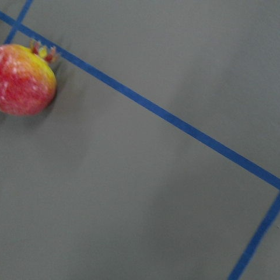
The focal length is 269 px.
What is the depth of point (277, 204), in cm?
27.8
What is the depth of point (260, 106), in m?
0.29
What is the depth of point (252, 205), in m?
0.28
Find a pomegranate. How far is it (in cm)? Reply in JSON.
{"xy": [20, 79], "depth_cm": 28.6}
